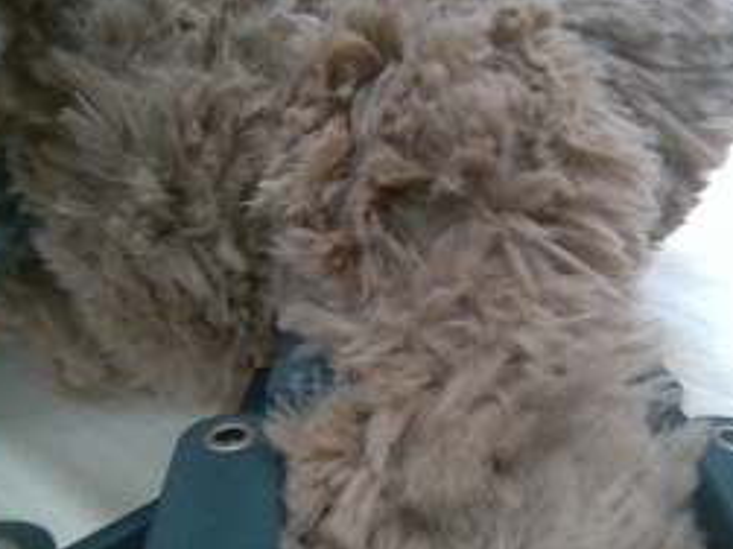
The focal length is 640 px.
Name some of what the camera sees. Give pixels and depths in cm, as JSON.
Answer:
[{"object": "furry brown limb", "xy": [474, 430], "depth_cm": 6.7}]

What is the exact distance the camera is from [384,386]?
7.2 cm

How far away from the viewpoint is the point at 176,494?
0.062 m

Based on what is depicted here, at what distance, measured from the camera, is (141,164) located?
9.0 cm

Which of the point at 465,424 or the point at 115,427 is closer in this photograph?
the point at 465,424

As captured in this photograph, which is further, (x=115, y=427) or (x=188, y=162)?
(x=115, y=427)

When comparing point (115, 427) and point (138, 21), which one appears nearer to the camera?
point (138, 21)

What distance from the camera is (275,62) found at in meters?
0.081

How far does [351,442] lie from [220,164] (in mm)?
41

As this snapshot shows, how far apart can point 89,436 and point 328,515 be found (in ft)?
0.372

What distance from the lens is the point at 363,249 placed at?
78mm

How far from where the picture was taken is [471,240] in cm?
7.7

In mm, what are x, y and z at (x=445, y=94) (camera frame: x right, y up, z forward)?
(9, 21, 76)

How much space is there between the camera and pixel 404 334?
7.5 cm

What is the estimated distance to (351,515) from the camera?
0.064 meters

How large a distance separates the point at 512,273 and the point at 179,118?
0.048 m

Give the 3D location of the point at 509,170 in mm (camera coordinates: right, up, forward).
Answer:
(17, 12, 76)

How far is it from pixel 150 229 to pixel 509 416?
5.8 cm
